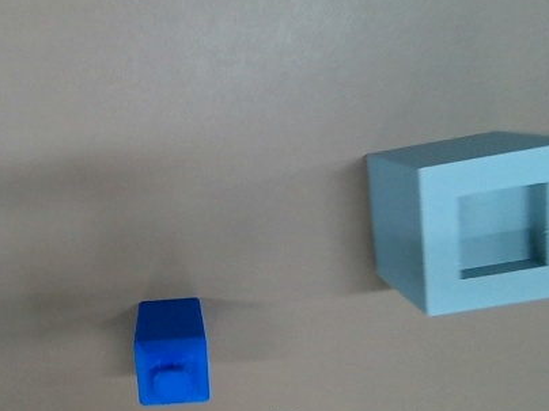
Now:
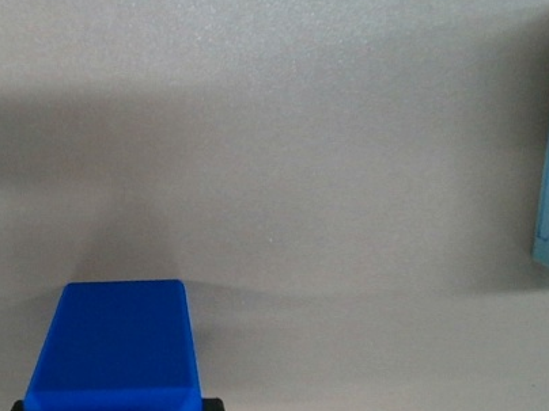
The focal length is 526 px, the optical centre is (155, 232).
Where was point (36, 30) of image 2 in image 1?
[121, 184]
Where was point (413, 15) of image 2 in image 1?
[294, 163]
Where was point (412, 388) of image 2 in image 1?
[326, 347]
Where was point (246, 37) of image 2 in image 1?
[217, 179]
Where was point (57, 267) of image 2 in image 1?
[135, 293]
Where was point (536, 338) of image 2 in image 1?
[388, 315]
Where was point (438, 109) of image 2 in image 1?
[313, 203]
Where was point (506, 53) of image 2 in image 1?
[341, 176]
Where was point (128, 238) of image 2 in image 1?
[169, 276]
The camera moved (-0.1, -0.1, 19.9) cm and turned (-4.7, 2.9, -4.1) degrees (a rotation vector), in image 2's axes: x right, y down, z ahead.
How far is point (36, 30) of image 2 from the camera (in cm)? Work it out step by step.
Same point in image 1: (121, 184)
Lens distortion: small
Corrected for the turn = (121, 184) rotated by (4.7, -2.9, 4.1) degrees = (99, 136)
Shift in y = 136 - 30 = 106 px
Pixels from centre = 136 - 232 = -96 px
Depth = (focal length · move down - pixels from centre · move ahead) / shift = (526 · (-0.1) - (-96) · 19.9) / 106 = (-52.6 - (-1910.4)) / 106 = 1857.8 / 106 = 17.5 cm
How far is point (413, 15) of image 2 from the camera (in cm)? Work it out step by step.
Same point in image 1: (294, 163)
Lens distortion: small
Corrected for the turn = (294, 163) rotated by (4.7, -2.9, 4.1) degrees = (274, 129)
Shift in x = 274 - 413 = -139 px
Pixels from centre = 274 - 155 = 119 px
Depth = (focal length · move right - pixels from centre · move ahead) / shift = (526 · (-0.1) - 119 · 19.9) / (-139) = (-52.6 - 2368.1) / (-139) = -2420.7 / (-139) = 17.4 cm
